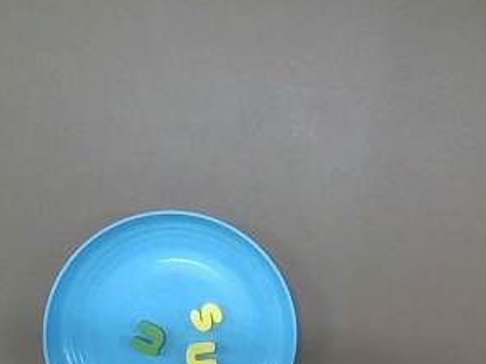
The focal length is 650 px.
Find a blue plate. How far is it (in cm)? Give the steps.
Position in the image: (153, 266)
Edge pixels: (44, 334), (295, 334)
Span in pixels = 295 − 44 = 251 px
Real span ≈ 19.8 cm
Depth = focal length × real span / span in pixels = 650 × 19.8 / 251 = 51.3 cm
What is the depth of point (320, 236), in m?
0.537
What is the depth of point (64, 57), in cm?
51.9
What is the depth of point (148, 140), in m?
0.526
